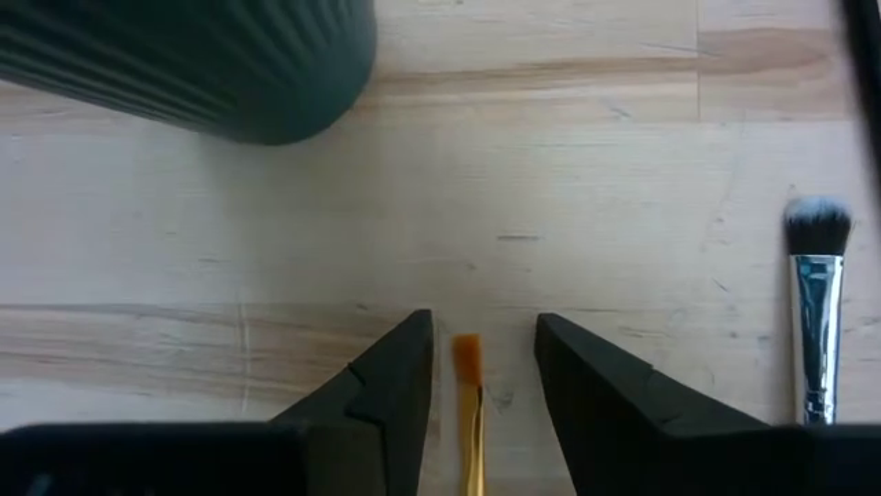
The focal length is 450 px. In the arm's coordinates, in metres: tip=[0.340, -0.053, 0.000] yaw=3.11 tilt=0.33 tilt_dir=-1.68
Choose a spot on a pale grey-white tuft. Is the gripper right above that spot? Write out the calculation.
Pale grey-white tuft: pixel (818, 212)
Going straight down, the gripper lands at: (485, 330)
Gap right in the image ≈ 0.076 m
Gap up in the image ≈ 0.027 m
Image right, in the arm's axes = (cos(yaw), sin(yaw)) = (cos(3.11), sin(3.11)) = (-1.000, 0.032)
Image up, in the arm's axes = (-sin(yaw), cos(yaw)) = (-0.032, -1.000)
Move = gap right × image right + gap up × image up = 0.076 × (-1.000, 0.032) + 0.027 × (-0.032, -1.000) = (-0.077, -0.025) m
Target = tip + move = (0.340, -0.053) + (-0.077, -0.025) = (0.263, -0.078) m
Length of the move = √((-0.077)² + (-0.025)²) = 0.081 m
Lined up (within 0.02 m)? 0.081 ≥ 0.02, so no
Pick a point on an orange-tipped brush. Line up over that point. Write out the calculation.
Orange-tipped brush: pixel (470, 400)
Going straight down, the gripper lands at: (485, 330)
Gap right in the image ≈ -0.004 m
Gap up in the image ≈ -0.016 m
Image right, in the arm's axes = (cos(yaw), sin(yaw)) = (cos(3.11), sin(3.11)) = (-1.000, 0.032)
Image up, in the arm's axes = (-sin(yaw), cos(yaw)) = (-0.032, -1.000)
Move = gap right × image right + gap up × image up = -0.004 × (-1.000, 0.032) + (-0.016) × (-0.032, -1.000) = (0.005, 0.016) m
Target = tip + move = (0.340, -0.053) + (0.005, 0.016) = (0.345, -0.037) m
Length of the move = √(0.005² + 0.016²) = 0.017 m
Lined up before moving (within 0.02 m)? 0.017 < 0.02, so yes
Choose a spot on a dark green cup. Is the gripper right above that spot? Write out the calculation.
Dark green cup: pixel (193, 62)
Going straight down, the gripper lands at: (485, 330)
Gap right in the image ≈ -0.045 m
Gap up in the image ≈ 0.046 m
Image right, in the arm's axes = (cos(yaw), sin(yaw)) = (cos(3.11), sin(3.11)) = (-1.000, 0.032)
Image up, in the arm's axes = (-sin(yaw), cos(yaw)) = (-0.032, -1.000)
Move = gap right × image right + gap up × image up = -0.045 × (-1.000, 0.032) + 0.046 × (-0.032, -1.000) = (0.044, -0.047) m
Target = tip + move = (0.340, -0.053) + (0.044, -0.047) = (0.384, -0.100) m
Length of the move = √(0.044² + (-0.047)²) = 0.064 m
Lined up (within 0.02 m)? 0.064 ≥ 0.02, so no
